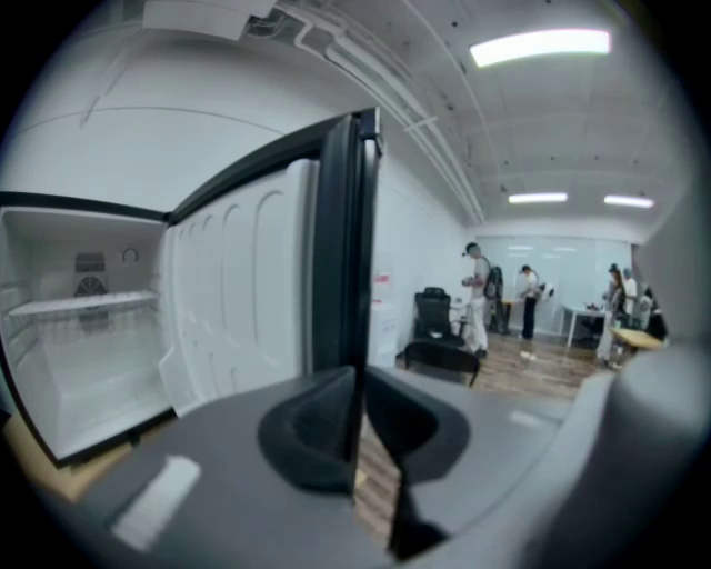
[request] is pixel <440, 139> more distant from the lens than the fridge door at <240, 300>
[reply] yes
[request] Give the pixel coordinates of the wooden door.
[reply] not in view
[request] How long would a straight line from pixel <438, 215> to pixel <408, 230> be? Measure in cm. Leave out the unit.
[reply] 116
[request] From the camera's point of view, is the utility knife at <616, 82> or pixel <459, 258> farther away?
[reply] can't see any utility knife
